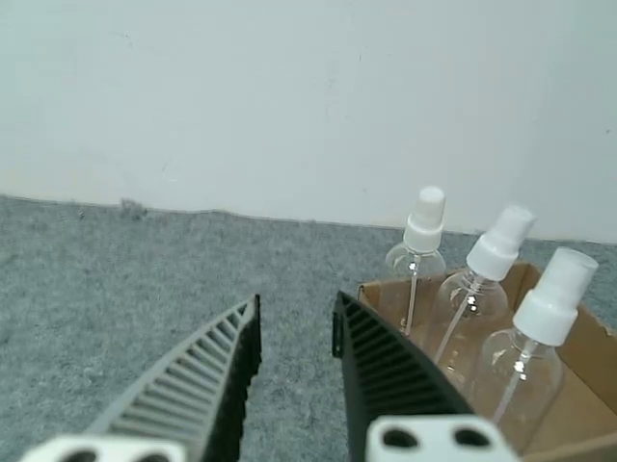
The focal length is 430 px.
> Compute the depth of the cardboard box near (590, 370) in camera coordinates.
40.1 cm.
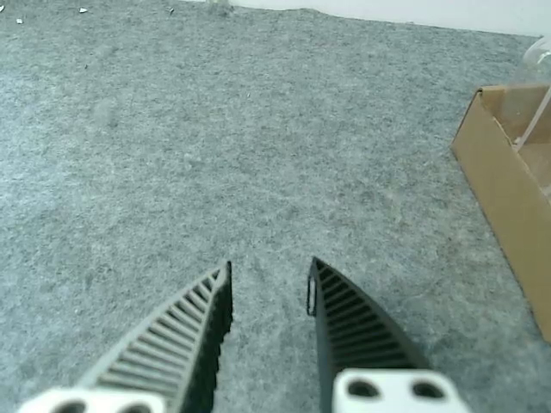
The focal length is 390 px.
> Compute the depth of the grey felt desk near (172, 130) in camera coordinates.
27.8 cm.
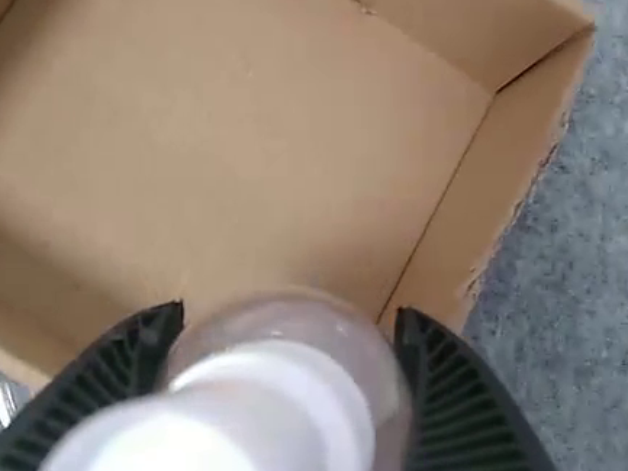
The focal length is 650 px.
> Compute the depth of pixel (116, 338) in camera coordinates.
11.7 cm.
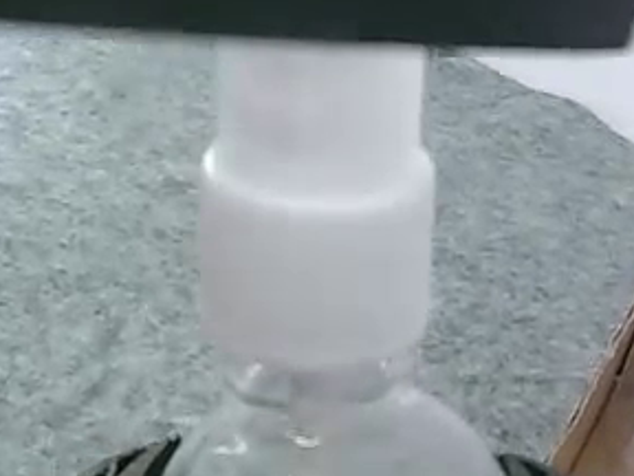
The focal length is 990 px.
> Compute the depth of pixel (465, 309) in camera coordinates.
34.0 cm.
